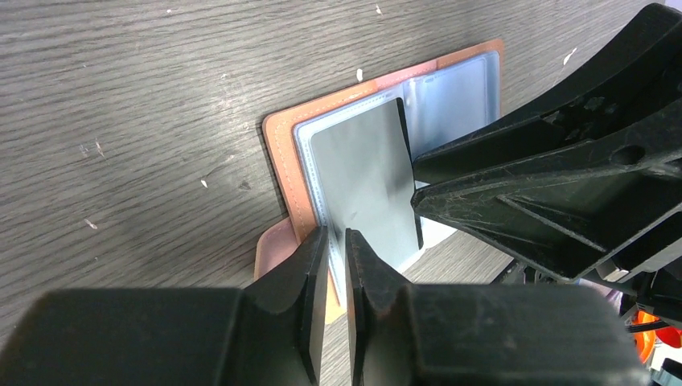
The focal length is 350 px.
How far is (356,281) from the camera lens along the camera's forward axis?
0.089 meters

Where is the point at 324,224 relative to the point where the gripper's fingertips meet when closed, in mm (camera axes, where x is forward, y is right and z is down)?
(-1, -4, -5)

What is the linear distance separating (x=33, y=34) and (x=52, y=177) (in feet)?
0.119

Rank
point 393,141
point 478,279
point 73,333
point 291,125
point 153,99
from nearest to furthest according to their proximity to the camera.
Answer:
1. point 73,333
2. point 153,99
3. point 291,125
4. point 393,141
5. point 478,279

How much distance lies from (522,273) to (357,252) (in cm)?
27.0

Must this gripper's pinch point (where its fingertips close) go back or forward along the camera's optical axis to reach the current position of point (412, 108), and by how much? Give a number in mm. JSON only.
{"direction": "forward", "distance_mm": 19}

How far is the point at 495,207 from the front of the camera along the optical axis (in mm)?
152

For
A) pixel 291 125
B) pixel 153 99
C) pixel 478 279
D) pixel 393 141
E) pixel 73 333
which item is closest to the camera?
pixel 73 333

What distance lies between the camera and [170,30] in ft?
0.341

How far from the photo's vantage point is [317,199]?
0.143 m

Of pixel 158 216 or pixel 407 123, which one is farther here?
pixel 407 123

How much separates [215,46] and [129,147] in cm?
4.2

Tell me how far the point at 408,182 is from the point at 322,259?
0.221 ft

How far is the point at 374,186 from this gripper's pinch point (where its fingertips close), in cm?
3.1

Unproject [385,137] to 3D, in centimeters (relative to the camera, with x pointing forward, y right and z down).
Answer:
(15.9, 2.0, -2.6)

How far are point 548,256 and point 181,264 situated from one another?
0.157m

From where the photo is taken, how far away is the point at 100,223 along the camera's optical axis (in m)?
0.103

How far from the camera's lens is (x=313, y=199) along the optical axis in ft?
0.468

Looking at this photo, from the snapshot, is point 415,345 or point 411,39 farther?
point 411,39

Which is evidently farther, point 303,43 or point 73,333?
point 303,43

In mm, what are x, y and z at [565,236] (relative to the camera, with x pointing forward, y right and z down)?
(156, 102, 19)

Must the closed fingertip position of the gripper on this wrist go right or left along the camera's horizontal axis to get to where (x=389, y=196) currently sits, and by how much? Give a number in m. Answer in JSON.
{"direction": "right", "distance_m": 0.027}

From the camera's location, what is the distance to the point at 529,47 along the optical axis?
241 millimetres

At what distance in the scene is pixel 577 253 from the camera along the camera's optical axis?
153 millimetres

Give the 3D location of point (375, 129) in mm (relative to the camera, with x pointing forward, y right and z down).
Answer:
(154, 15, -28)

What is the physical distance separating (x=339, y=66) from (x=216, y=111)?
0.056m

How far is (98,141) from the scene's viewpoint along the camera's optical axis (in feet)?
0.323
